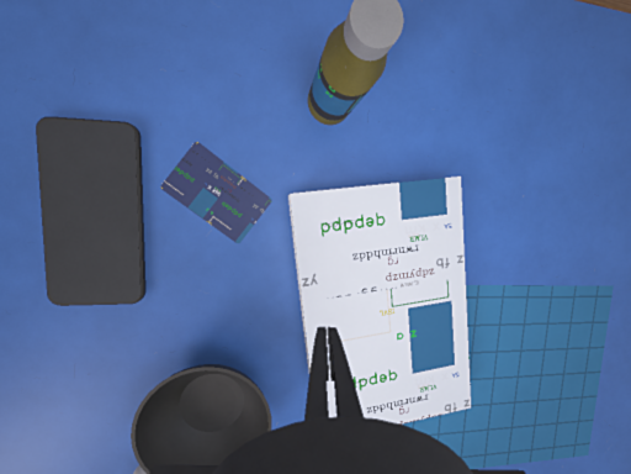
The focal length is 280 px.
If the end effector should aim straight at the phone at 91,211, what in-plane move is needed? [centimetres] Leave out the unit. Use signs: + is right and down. [-19.5, -4.5]
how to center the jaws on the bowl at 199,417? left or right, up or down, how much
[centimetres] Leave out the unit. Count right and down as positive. [-12.0, 15.5]
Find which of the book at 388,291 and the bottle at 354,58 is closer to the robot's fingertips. book
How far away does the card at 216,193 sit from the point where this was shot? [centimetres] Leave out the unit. 26.1
